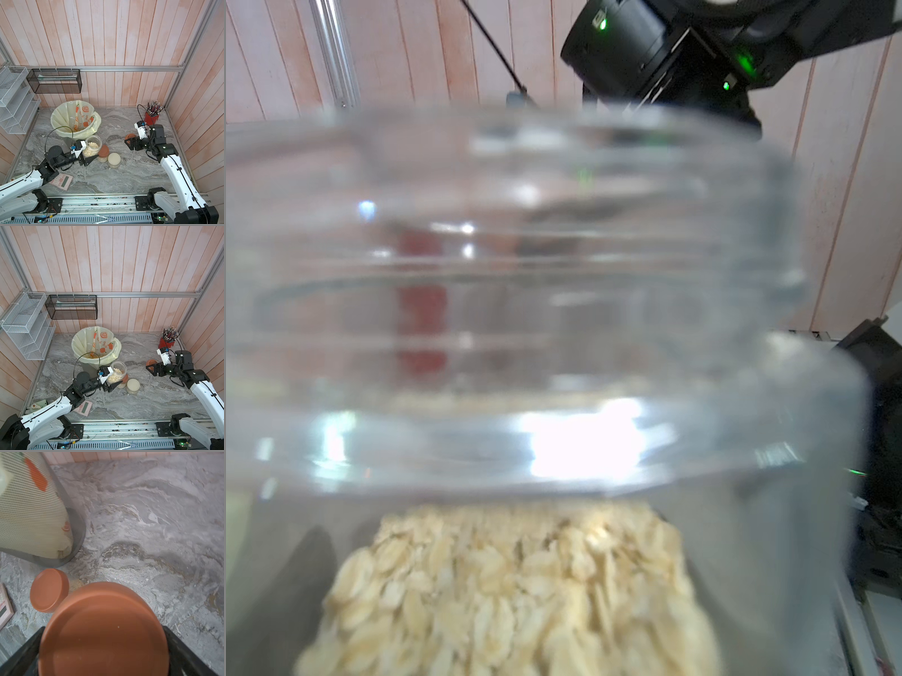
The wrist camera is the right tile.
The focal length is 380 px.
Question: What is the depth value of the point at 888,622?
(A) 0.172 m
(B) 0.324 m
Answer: B

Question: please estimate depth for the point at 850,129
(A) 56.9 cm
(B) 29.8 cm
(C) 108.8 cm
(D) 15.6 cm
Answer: A

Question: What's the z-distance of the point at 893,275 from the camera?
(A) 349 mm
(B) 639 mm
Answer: B

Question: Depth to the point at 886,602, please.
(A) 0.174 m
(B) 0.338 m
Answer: B

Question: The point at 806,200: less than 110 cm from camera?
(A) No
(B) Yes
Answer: B

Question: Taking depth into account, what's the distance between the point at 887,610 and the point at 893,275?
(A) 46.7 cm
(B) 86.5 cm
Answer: A

